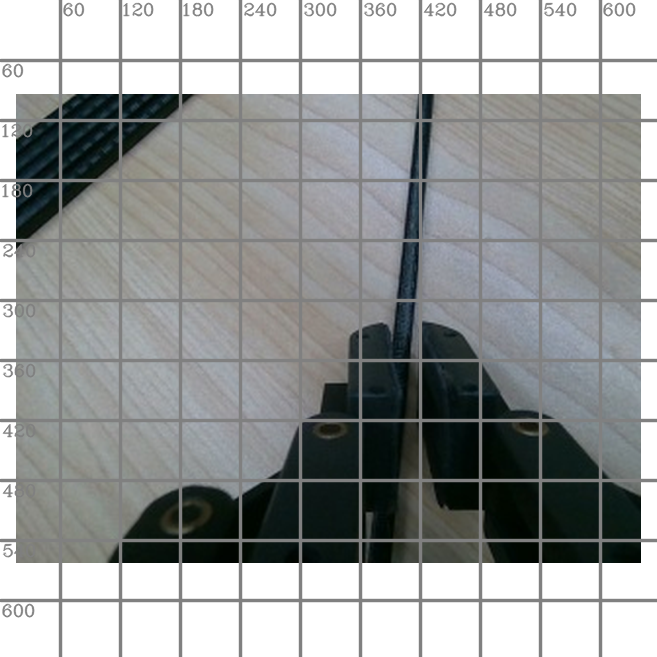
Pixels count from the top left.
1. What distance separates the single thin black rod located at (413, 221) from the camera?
about 4.8 inches
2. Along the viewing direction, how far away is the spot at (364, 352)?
about 3.3 inches
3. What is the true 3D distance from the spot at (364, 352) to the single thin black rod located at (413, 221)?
about 2.2 inches
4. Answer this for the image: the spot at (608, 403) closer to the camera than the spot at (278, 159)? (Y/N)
Y
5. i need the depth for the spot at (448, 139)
about 5.1 inches
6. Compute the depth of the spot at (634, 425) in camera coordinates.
about 4.0 inches
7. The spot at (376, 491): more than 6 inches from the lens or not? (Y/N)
N
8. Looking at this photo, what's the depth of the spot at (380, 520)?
about 4.0 inches
